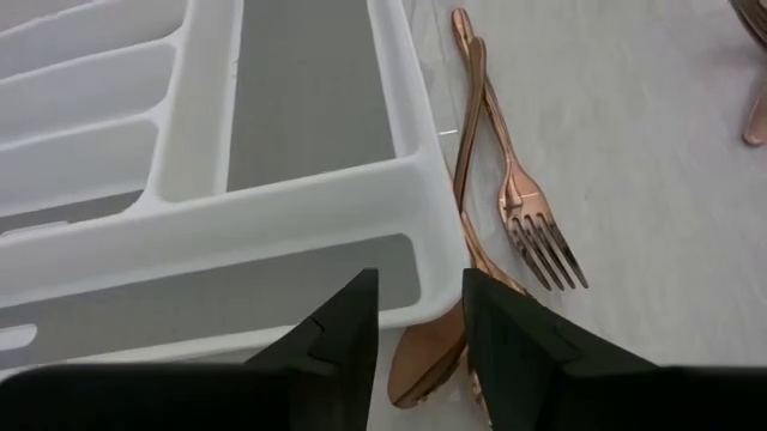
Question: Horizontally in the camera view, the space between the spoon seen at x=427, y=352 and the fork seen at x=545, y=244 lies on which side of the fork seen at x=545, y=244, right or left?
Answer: left

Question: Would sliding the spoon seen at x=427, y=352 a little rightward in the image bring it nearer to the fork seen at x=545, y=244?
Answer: yes

